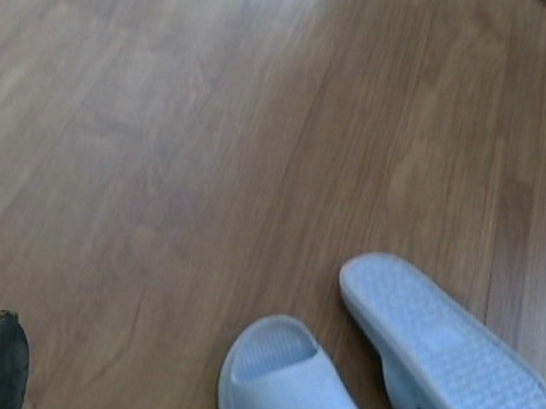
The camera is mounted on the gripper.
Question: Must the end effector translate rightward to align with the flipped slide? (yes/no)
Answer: Yes.

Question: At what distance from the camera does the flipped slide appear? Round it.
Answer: 0.50 meters.

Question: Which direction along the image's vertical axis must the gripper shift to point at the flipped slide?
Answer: Down.

